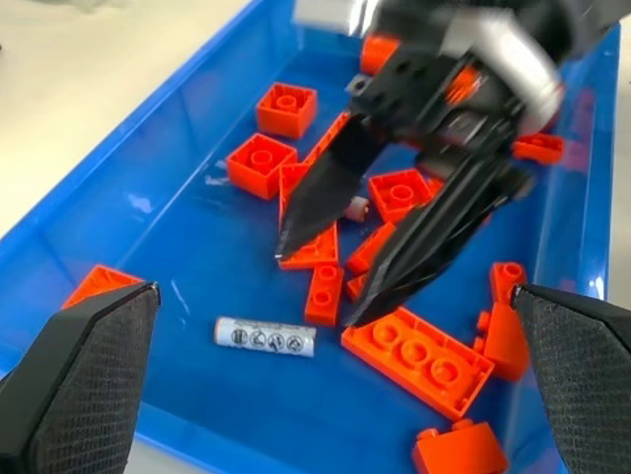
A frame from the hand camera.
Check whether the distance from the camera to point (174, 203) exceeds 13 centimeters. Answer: yes
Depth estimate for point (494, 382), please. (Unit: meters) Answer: around 0.221 meters
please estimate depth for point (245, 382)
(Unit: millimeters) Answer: around 224 millimeters
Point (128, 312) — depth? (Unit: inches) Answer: around 3.4 inches
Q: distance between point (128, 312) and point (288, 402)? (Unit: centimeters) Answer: around 14.6 centimeters
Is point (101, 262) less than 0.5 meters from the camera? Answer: yes
